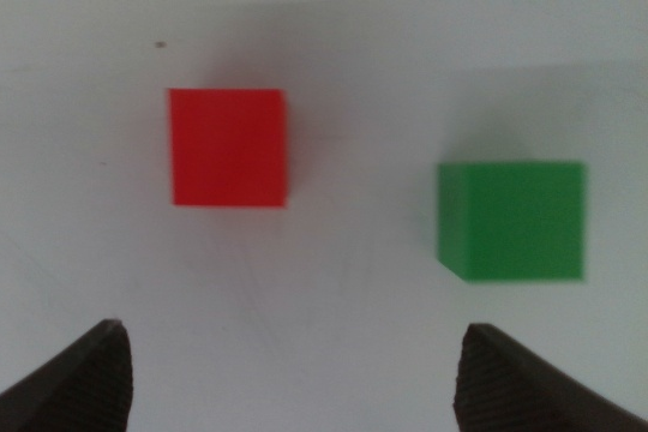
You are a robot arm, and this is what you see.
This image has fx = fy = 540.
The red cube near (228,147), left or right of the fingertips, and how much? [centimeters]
Left by 2.2 centimeters.
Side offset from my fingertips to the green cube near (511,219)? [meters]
Right by 0.096 meters.
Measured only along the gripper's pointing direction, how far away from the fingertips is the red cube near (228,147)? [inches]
About 4.8 inches.
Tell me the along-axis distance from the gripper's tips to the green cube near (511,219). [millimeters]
About 113 millimeters.
